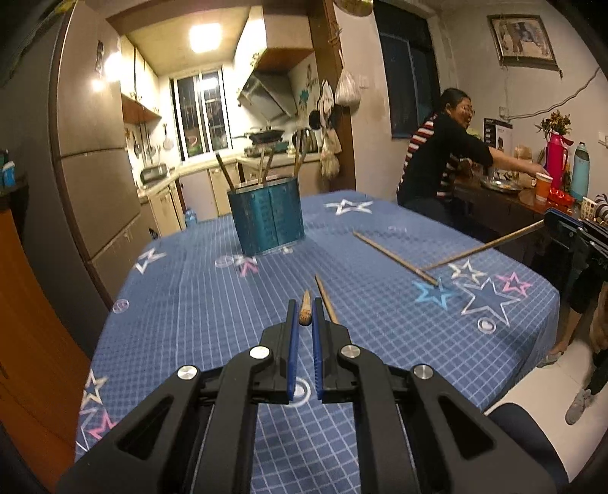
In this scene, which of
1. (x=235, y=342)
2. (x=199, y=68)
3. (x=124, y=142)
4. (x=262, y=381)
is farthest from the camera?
(x=199, y=68)

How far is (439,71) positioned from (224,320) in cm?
255.1

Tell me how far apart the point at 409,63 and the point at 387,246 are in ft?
6.269

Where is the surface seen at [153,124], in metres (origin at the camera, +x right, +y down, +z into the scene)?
(-2.080, -1.736, 2.328)

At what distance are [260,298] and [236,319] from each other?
0.054 m

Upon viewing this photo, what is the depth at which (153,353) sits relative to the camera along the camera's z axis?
9.91 inches

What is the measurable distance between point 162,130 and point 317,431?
11.557 ft

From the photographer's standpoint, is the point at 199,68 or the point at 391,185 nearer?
the point at 391,185

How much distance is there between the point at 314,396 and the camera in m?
0.196

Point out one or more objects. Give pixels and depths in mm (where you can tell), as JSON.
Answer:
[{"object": "blue star tablecloth", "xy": [189, 304], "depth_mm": 347}, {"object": "teal utensil holder", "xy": [265, 218], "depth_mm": 450}, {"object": "wooden chopstick", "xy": [304, 312]}]

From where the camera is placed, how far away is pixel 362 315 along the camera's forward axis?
29.0cm

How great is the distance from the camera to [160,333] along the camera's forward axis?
0.288 meters

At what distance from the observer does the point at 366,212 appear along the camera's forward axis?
61.0cm

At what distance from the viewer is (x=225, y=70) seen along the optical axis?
7.987 ft

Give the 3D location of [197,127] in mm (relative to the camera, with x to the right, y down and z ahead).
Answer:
(-1564, -1787, 2756)

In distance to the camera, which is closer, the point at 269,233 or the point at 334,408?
the point at 334,408

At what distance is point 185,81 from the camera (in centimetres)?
233.0

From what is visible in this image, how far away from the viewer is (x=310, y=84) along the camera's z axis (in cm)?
152.7
